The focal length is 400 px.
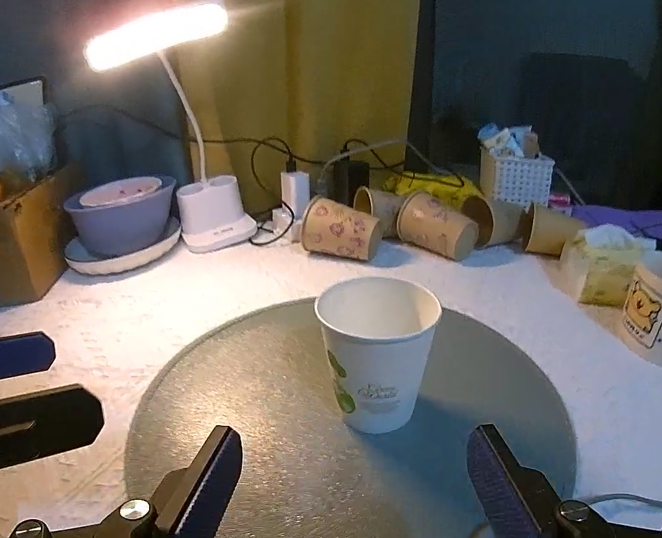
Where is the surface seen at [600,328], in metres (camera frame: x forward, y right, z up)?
(0.335, 0.272, -0.052)

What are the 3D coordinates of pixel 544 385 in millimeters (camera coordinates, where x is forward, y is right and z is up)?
(271, 168, -87)

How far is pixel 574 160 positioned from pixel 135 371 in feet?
3.116

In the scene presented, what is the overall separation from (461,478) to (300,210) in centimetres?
41.5

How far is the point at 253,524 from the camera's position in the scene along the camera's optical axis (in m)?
0.180

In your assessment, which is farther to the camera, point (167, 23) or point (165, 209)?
point (165, 209)

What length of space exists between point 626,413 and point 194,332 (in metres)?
0.378

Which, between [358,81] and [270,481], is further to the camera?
[358,81]

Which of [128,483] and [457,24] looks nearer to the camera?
[128,483]

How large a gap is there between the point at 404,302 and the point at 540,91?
2.349ft

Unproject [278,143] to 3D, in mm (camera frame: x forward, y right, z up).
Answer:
(560, -77, 183)

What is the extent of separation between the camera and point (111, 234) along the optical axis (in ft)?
1.486

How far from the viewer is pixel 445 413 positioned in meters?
0.252

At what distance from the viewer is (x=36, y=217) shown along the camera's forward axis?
0.397m

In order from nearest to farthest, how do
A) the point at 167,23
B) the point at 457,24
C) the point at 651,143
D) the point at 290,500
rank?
the point at 290,500
the point at 167,23
the point at 457,24
the point at 651,143

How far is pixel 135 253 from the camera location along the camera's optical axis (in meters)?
0.457

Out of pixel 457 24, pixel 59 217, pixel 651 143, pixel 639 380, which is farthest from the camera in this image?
pixel 651 143

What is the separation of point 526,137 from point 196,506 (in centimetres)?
61.0

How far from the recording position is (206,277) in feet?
1.475

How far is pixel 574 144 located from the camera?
0.776 m

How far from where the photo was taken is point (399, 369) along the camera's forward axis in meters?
0.210

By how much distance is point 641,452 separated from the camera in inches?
7.79

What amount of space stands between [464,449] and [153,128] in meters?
0.553
